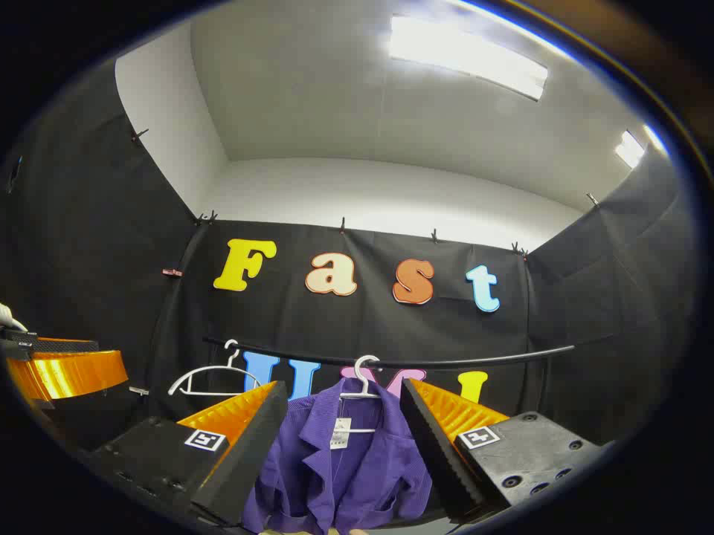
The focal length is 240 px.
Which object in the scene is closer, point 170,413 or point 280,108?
point 170,413

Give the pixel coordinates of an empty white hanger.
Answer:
(212, 380)

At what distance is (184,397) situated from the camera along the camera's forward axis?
2.014ft

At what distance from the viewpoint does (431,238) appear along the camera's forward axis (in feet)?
3.880

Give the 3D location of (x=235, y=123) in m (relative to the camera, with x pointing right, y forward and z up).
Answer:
(-1.072, 1.582, 1.510)

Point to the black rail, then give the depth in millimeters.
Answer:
[384,363], 402 millimeters

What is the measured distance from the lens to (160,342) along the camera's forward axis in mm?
690

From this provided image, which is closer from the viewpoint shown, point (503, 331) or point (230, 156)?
point (503, 331)

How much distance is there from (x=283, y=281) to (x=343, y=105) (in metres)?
1.636

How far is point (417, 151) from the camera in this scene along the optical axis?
1895mm

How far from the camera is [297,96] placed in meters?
1.375

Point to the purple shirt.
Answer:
(340, 467)

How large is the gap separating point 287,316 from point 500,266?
1.133 meters

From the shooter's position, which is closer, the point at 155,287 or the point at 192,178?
the point at 155,287

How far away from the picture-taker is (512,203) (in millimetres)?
1937

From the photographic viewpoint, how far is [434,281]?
3.436ft

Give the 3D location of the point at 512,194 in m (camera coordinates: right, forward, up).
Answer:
(1.669, 2.029, 0.885)

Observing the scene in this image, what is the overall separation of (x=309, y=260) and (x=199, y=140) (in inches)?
70.33

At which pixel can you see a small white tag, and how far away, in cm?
(340, 432), 34.7 cm

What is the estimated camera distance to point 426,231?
1221mm

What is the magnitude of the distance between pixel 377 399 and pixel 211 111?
251.4cm
